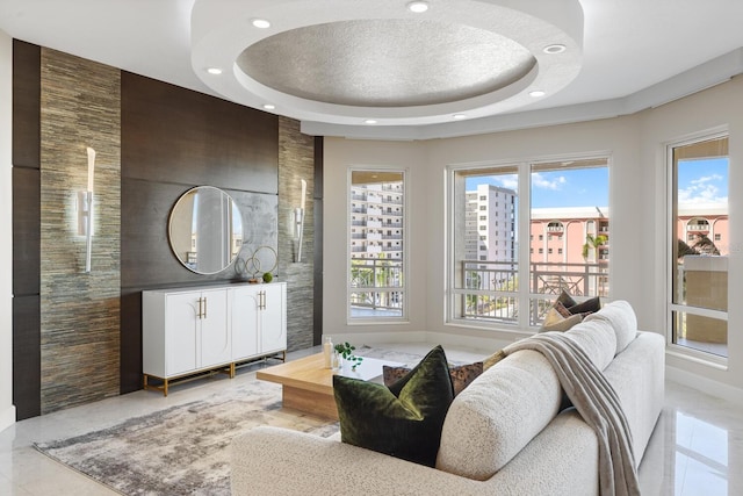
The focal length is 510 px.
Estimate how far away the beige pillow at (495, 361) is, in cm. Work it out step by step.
Opposite edges: (482, 371), (508, 353)
True size ≈ 13.6 cm
Apparent size = √((508 − 482)² + (371 − 353)²) = 32 px
Distance = focal length × true size ÷ apparent size = 510 × 13.6 ÷ 32 = 216.8 cm
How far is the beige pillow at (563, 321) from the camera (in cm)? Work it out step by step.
Opposite edges: (543, 320), (582, 319)
True size ≈ 24.3 cm
Apparent size = √((582 − 543)² + (320 − 319)²) = 39 px
Distance = focal length × true size ÷ apparent size = 510 × 24.3 ÷ 39 = 317.8 cm
